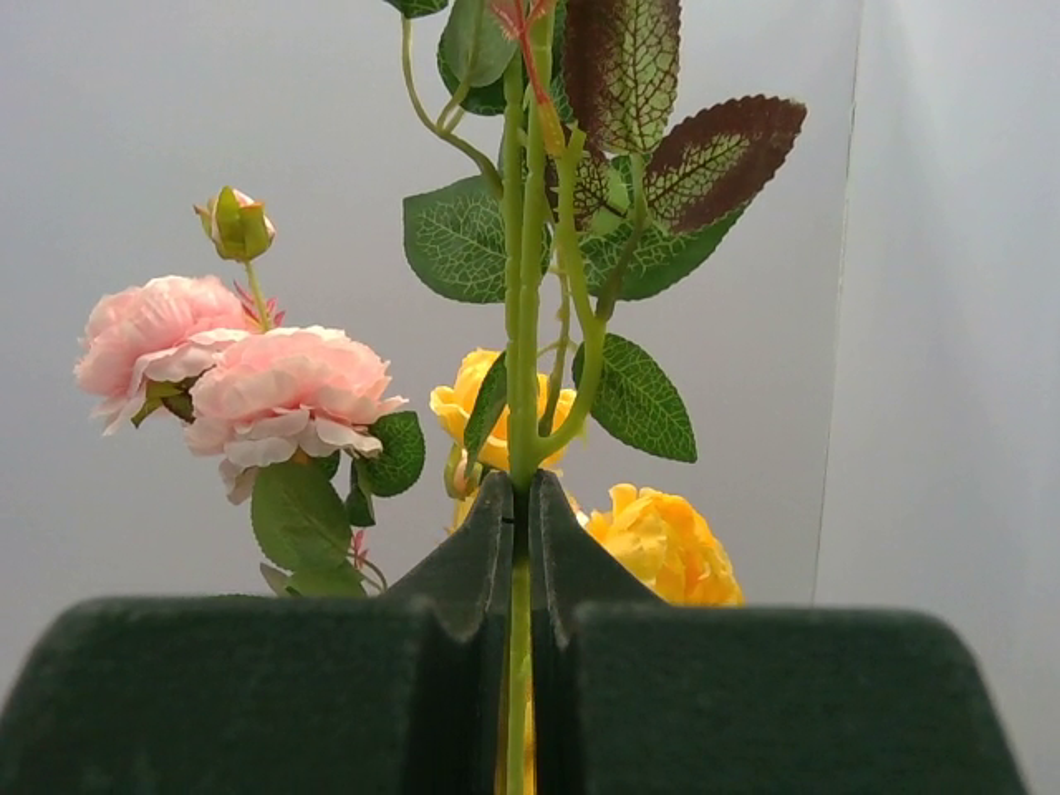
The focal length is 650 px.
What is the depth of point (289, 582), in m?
0.23
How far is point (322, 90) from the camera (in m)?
0.57
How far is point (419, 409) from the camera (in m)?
0.60
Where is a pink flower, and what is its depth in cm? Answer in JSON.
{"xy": [289, 390], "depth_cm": 23.0}
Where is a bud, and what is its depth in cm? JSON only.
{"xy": [237, 224], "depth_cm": 27.2}
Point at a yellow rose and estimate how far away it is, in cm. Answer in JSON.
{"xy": [653, 554], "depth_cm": 16.8}
